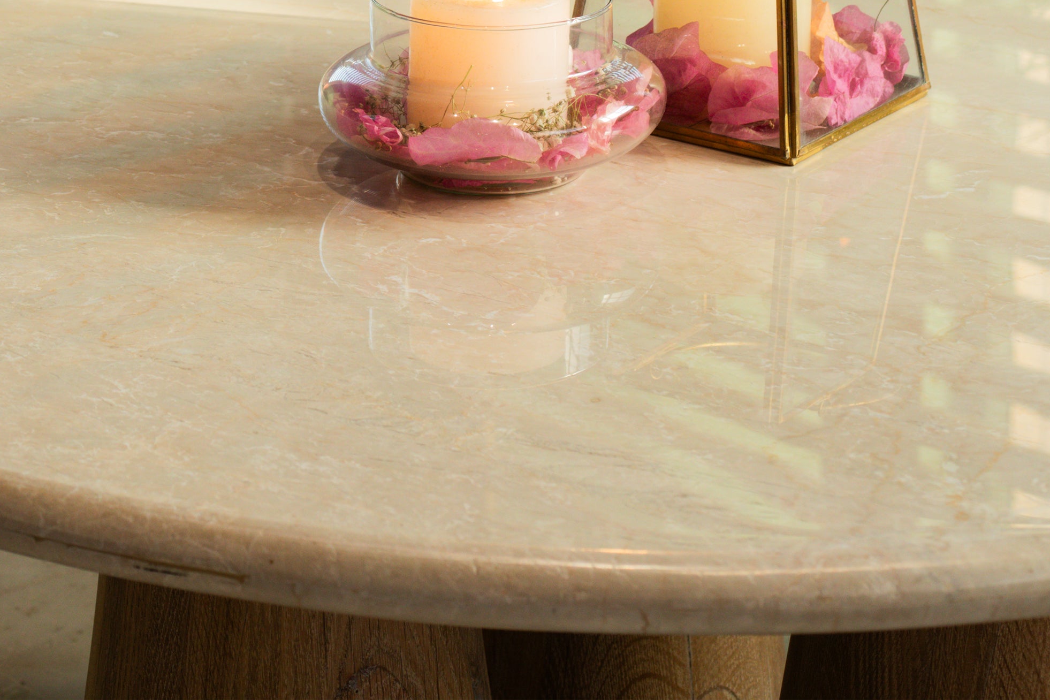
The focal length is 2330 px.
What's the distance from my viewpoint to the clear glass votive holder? 107.8 cm.
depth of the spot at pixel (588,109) 108.9 cm.
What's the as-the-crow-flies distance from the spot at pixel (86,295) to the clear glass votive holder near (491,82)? 21.5 cm.
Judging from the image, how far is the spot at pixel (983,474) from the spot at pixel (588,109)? 27.9 cm.
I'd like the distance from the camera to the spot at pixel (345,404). 93.2 cm.
